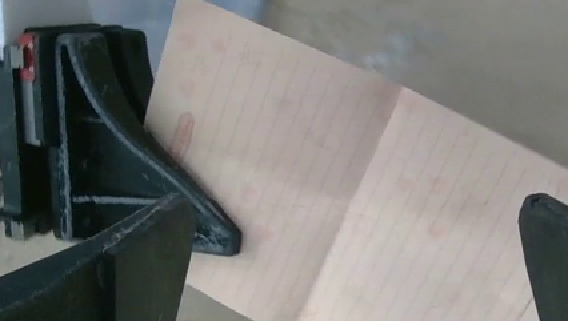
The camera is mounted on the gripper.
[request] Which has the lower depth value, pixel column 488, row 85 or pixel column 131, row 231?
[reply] pixel column 131, row 231
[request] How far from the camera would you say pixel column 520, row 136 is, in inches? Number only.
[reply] 15
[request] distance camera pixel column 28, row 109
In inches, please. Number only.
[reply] 10
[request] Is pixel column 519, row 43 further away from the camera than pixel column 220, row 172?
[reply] Yes.
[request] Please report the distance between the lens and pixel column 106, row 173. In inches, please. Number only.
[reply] 11
